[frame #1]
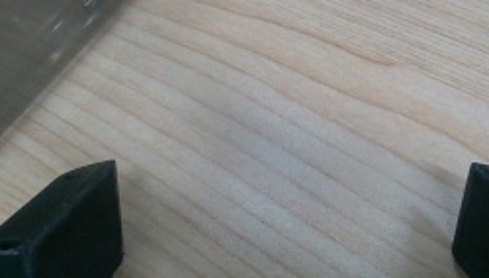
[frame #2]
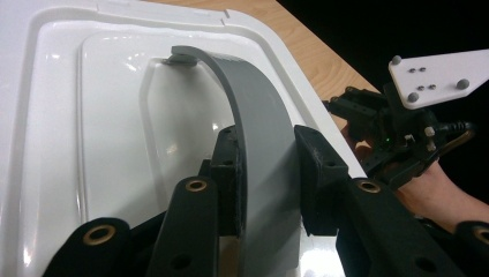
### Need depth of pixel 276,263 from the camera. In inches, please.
3.2

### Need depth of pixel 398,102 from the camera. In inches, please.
8.2

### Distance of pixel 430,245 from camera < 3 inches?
Yes

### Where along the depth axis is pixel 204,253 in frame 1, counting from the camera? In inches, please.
3.9

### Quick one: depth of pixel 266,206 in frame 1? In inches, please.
4.1

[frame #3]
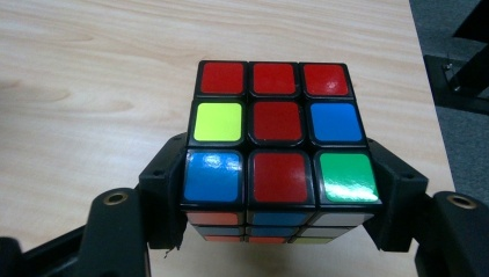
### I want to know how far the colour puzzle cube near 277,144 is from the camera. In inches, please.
2.8

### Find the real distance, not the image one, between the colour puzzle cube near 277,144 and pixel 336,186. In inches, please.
0.8

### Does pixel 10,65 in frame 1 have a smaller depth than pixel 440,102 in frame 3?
Yes

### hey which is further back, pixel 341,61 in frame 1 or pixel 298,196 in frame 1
pixel 341,61 in frame 1

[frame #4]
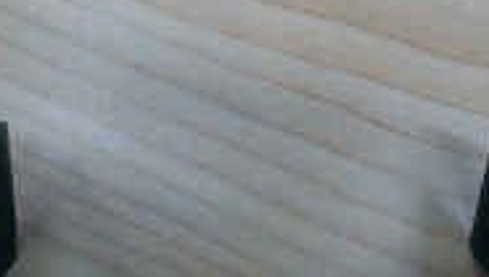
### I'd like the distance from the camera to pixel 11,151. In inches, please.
4.2

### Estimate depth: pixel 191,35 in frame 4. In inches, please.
4.8

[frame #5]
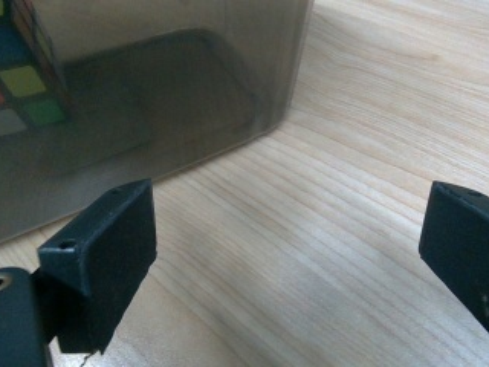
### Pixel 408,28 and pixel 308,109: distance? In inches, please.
4.7

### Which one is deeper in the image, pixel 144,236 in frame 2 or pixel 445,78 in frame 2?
pixel 445,78 in frame 2

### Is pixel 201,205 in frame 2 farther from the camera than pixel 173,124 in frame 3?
No

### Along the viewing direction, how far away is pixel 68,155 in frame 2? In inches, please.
4.6

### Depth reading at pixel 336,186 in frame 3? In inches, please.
2.6

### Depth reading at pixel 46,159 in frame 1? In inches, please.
4.4

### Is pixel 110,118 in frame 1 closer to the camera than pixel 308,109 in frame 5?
Yes

